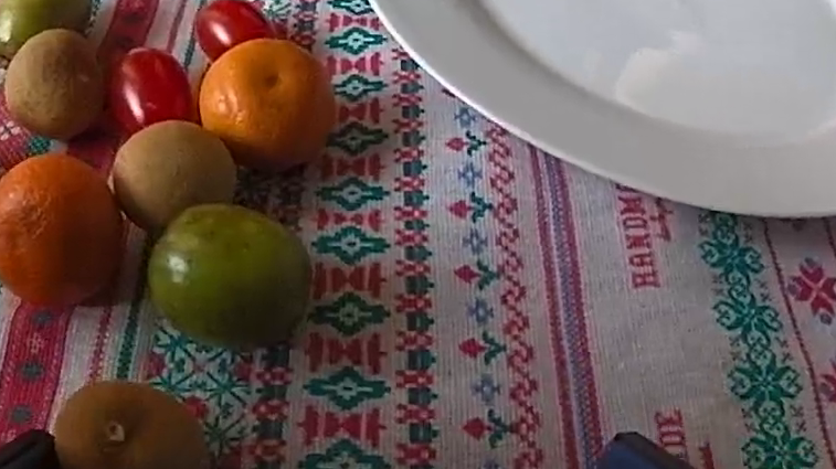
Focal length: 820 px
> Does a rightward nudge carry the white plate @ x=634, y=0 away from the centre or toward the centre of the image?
Away from the centre
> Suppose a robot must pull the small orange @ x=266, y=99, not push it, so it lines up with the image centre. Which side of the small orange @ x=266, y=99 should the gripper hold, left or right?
Right
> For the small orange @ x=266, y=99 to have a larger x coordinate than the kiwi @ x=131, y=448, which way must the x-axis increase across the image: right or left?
Right
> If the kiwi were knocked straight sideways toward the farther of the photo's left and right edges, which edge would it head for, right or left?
Right
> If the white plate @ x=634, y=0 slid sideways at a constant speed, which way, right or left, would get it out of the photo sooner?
Right
